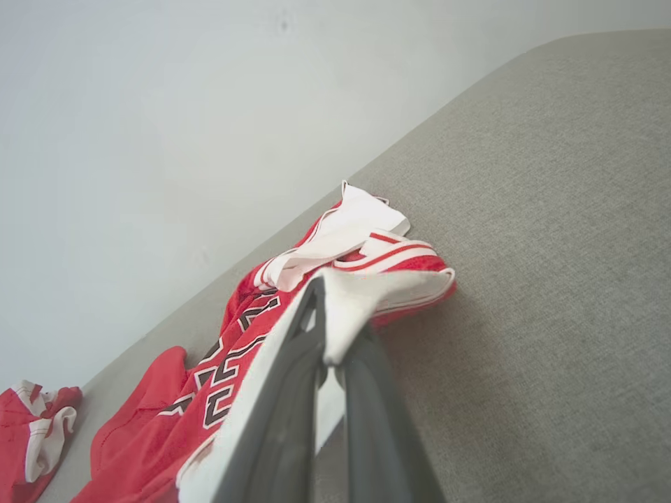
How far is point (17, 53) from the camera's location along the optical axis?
50.8 centimetres

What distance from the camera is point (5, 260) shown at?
62.8 cm

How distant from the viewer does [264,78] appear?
1.811 ft

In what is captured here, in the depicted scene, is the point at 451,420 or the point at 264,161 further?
the point at 264,161

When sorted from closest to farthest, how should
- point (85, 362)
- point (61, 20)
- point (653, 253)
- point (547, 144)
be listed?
1. point (653, 253)
2. point (547, 144)
3. point (61, 20)
4. point (85, 362)

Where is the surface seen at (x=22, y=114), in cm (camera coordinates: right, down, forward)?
(-48.6, -21.3, 54.1)

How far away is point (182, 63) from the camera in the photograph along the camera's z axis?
1.756ft

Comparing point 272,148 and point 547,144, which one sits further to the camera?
point 272,148

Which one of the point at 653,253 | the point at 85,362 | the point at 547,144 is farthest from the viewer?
the point at 85,362

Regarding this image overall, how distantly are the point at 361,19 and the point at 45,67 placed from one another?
0.472 meters

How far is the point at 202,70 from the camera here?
542mm

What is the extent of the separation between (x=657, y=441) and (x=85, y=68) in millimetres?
725

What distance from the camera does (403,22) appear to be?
0.529 m

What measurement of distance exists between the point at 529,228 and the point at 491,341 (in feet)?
0.267

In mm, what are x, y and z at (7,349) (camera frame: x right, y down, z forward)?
(-698, 208, 706)

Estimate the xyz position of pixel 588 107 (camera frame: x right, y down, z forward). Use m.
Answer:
(0.190, -0.108, 0.258)

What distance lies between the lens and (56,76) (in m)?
0.527

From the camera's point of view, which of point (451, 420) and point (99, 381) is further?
point (99, 381)

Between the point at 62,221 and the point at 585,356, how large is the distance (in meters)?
0.763

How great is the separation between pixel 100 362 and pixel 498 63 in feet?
3.194

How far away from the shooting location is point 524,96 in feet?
1.071

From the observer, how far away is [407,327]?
8.43 inches

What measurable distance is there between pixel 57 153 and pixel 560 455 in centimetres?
73.9
